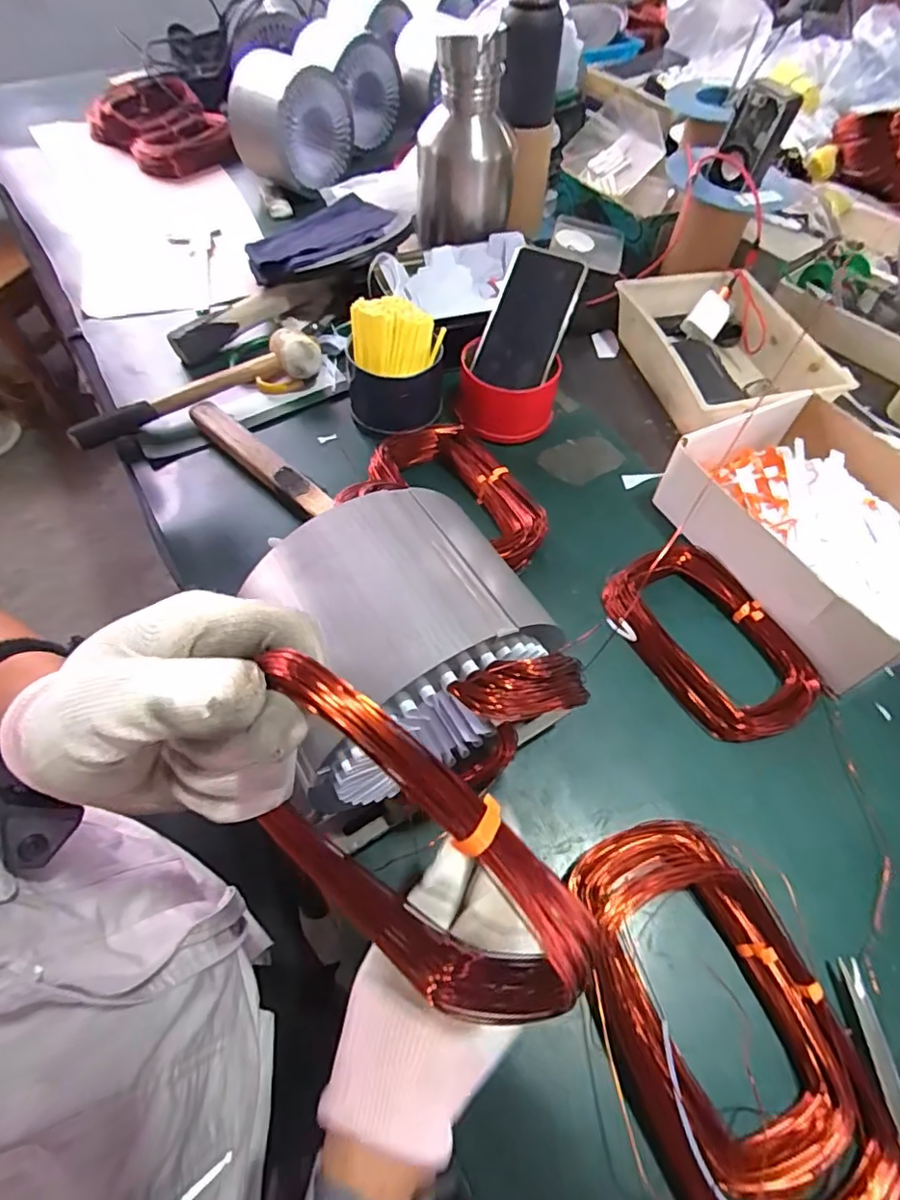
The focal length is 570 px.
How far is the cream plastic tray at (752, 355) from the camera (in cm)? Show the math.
Opposite edges: (638, 370), (850, 372)
True span across the view ≈ 24.3 cm
Span in the image = √((850 - 638)² + (372 - 370)²) = 212 px
Distance = focal length × true span / span in the image = 570 × 24.3 / 212 = 65.3 cm
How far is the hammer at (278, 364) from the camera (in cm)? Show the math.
Opposite edges: (80, 448), (315, 338)
True span across the view ≈ 27.2 cm
Span in the image = √((315 - 80)² + (448 - 338)²) = 259 px
Distance = focal length × true span / span in the image = 570 × 27.2 / 259 = 59.9 cm
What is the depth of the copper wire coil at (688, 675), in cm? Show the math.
Opposite edges: (634, 561), (790, 729)
True span across the view ≈ 18.9 cm
Span in the image = √((790 - 634)² + (729 - 561)²) = 229 px
Distance = focal length × true span / span in the image = 570 × 18.9 / 229 = 47.0 cm
